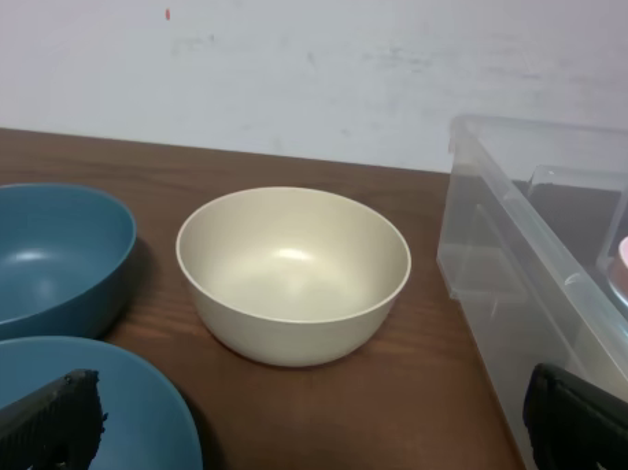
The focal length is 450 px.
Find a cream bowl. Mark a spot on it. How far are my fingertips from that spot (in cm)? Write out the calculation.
Where the fingertips would meet: pixel (300, 389), depth ≈ 9.5 cm
Cream bowl: pixel (294, 258), depth ≈ 39.9 cm
Ahead = object depth - fingertip depth = 39.9 - 9.5 = 30.4 cm
Right of the fingertips ≈ -0.9 cm
Down from the fingertips ≈ -1.1 cm
Straight-line distance = sqrt(ahead^2 + right^2 + down^2) = sqrt(30.4^2 + (-0.9)^2 + (-1.1)^2) = 30.4 cm
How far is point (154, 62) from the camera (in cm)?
56.8
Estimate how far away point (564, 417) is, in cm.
7.1
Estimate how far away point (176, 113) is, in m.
0.60
